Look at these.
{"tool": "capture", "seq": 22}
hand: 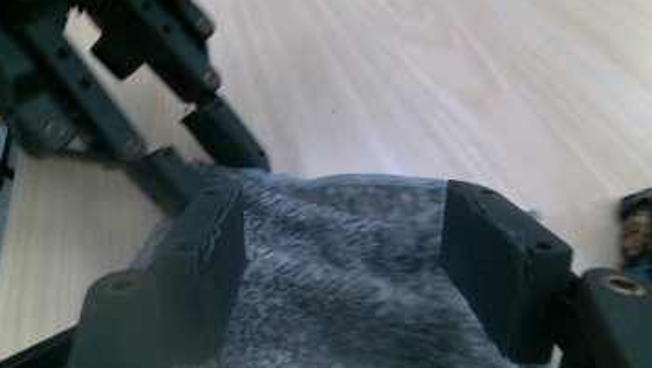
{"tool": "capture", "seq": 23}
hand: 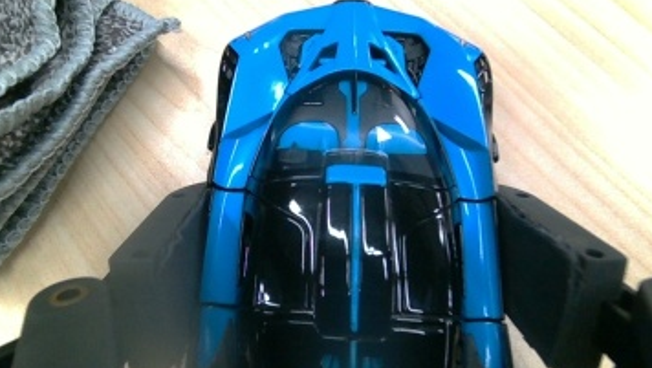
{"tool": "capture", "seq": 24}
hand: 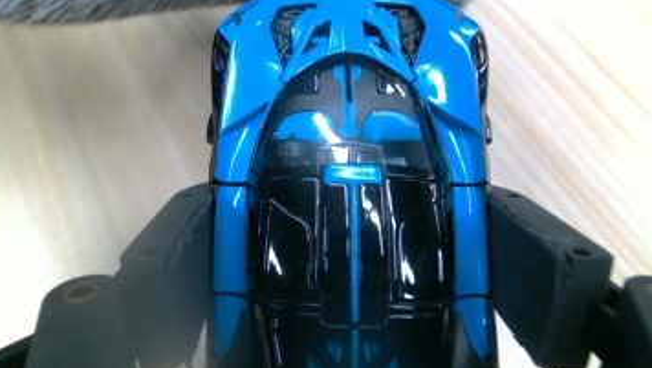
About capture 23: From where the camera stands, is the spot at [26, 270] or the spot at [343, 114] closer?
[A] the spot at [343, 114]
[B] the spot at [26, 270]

A

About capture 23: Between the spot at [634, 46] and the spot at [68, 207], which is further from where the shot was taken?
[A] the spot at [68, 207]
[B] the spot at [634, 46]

B

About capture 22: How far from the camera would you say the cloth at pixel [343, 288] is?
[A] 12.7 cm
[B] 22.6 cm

A

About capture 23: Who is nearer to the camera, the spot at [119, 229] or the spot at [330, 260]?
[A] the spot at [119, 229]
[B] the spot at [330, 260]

B

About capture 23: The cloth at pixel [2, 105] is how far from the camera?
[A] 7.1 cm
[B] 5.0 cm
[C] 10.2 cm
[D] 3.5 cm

C

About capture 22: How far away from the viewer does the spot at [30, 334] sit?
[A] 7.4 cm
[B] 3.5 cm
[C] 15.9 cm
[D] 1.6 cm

C

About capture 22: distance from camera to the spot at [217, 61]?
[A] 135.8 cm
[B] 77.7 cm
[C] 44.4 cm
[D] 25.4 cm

D

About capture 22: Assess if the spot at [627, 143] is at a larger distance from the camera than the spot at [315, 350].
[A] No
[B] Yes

B

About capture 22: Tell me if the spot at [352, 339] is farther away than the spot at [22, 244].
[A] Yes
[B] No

B

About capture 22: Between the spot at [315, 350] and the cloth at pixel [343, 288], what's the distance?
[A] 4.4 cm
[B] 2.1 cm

B

